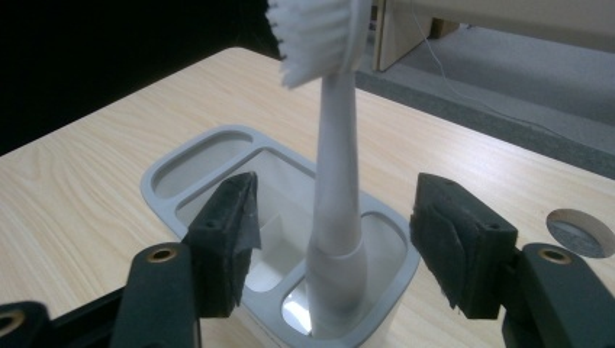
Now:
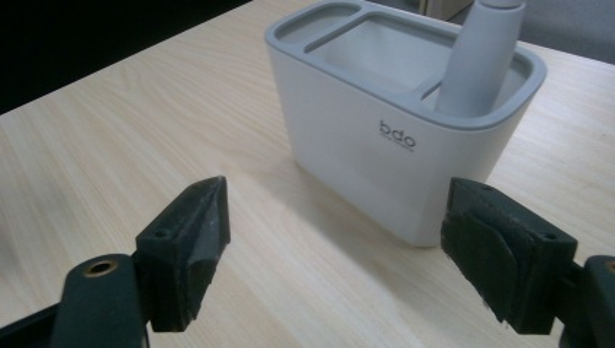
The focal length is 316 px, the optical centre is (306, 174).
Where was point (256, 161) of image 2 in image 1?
hidden
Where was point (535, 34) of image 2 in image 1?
[482, 68]
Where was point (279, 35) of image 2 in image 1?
[160, 176]
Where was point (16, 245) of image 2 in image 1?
out of view
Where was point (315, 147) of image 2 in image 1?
hidden
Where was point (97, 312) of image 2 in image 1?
on the gripper
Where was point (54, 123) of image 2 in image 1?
out of view
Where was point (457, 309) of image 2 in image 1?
out of view
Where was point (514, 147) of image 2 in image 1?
hidden
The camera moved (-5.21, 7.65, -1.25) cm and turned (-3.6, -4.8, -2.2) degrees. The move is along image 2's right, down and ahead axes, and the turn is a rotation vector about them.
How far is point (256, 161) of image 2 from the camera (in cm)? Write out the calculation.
Match in image 1: hidden, so can't triangulate
Estimated depth ≈ 28.5 cm
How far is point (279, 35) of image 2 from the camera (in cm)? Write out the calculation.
Match in image 1: (160, 176)
Lens distortion: small
Corrected for the turn = (160, 176) rotated by (3.6, 4.8, 2.2) degrees = (191, 151)
Parallax in y = 151 − 35 = 116 px
Pixels from centre = 151 − 174 = -23 px
Depth = (focal length × move down − pixels from centre × move ahead) ÷ parallax = (316 × 7.65 − (-23) × (-1.25)) ÷ 116 = (2417.4 − 28.75) ÷ 116 = 2388.65 ÷ 116 = 20.6 cm
